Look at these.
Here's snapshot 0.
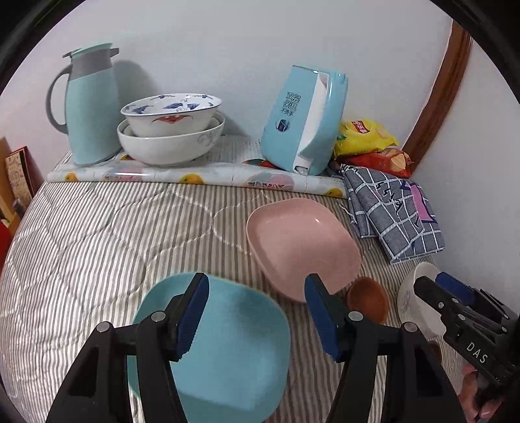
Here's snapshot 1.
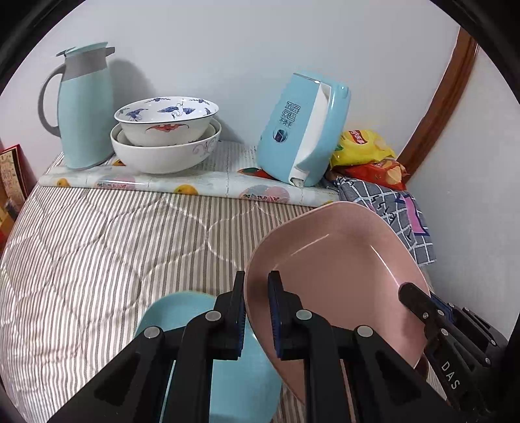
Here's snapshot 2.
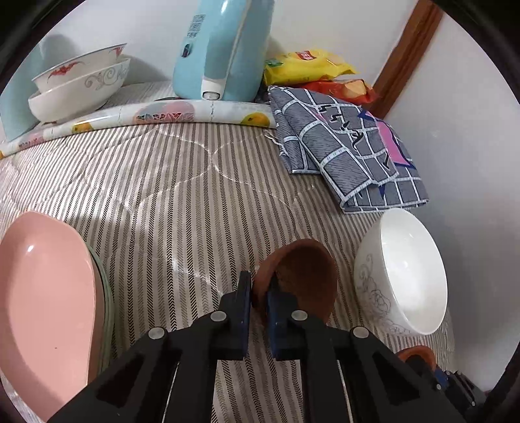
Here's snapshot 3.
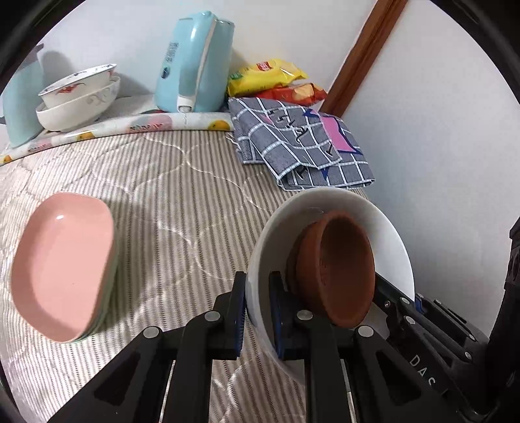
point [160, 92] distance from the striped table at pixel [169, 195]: 229 mm
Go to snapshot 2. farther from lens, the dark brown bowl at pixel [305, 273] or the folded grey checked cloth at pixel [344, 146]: the folded grey checked cloth
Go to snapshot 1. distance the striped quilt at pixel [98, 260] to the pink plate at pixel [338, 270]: 275 mm
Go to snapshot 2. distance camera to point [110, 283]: 116 mm
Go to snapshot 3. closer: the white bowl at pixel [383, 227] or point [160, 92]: the white bowl at pixel [383, 227]
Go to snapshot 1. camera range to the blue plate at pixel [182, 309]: 176 mm
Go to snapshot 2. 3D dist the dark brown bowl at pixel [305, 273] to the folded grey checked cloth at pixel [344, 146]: 138 mm
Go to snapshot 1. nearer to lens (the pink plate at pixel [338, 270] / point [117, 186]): the pink plate at pixel [338, 270]
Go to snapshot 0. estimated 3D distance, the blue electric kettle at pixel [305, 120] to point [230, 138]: 199 mm
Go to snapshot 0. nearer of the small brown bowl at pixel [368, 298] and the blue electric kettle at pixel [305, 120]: the small brown bowl
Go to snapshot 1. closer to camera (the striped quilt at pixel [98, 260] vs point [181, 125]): the striped quilt at pixel [98, 260]
